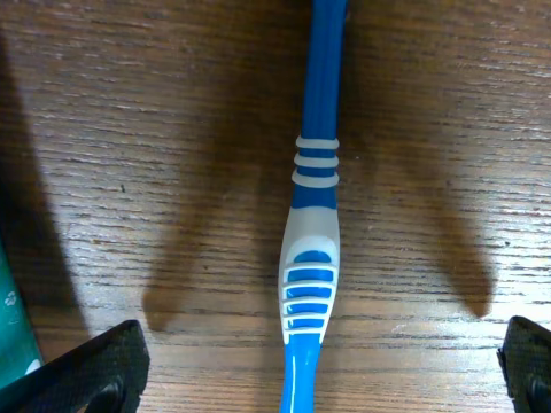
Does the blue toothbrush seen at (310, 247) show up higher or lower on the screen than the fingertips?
higher

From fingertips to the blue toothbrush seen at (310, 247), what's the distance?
0.03 m

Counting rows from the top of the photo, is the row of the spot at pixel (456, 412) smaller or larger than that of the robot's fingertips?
larger

